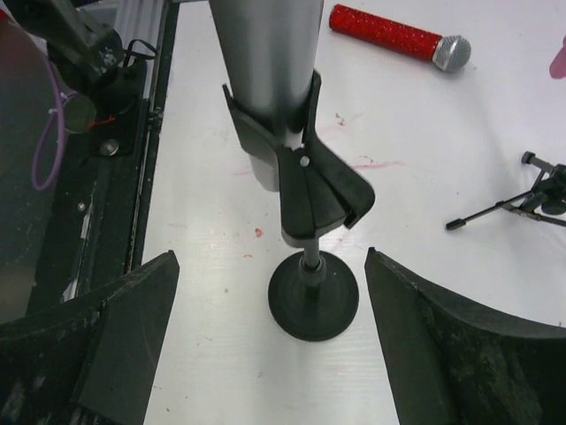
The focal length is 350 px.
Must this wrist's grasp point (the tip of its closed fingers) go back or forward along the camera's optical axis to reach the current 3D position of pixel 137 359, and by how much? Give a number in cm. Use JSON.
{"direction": "back", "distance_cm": 4.1}

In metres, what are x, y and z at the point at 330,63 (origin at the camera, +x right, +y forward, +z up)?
(0.075, 0.576, 0.251)

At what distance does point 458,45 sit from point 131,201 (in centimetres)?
53.1

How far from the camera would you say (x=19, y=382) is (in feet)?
0.201

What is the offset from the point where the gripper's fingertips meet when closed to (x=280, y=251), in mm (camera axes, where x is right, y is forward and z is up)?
(0, 304, -28)

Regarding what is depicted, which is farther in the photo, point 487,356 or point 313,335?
point 313,335

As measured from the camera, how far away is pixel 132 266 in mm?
465

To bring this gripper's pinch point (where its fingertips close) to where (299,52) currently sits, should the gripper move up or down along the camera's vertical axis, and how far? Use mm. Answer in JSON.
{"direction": "up", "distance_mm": 71}

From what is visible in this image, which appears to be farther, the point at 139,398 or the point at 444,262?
the point at 444,262

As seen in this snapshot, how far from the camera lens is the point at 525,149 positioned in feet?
1.584

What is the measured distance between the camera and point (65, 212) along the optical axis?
501 millimetres

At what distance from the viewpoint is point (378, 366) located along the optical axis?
0.390 meters

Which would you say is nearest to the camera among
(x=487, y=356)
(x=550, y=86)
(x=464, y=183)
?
(x=487, y=356)

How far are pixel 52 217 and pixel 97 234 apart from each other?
0.080 metres

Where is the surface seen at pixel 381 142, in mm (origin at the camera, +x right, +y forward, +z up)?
(140, 507, 106)

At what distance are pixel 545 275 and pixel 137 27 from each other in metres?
0.768

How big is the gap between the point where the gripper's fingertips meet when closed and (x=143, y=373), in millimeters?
63

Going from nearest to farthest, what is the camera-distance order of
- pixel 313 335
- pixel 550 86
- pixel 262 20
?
pixel 262 20 → pixel 313 335 → pixel 550 86

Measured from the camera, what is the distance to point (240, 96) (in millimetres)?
133

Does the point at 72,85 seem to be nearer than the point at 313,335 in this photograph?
No

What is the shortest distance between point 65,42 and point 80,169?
388 millimetres

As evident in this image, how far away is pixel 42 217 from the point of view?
0.501 metres

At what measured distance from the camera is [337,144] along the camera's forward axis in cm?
51.1

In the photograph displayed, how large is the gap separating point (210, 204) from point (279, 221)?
10.1 cm

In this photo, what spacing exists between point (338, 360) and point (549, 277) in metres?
0.274

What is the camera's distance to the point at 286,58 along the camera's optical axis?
4.33 inches

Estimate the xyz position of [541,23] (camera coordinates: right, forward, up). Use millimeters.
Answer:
(426, 572, 317)
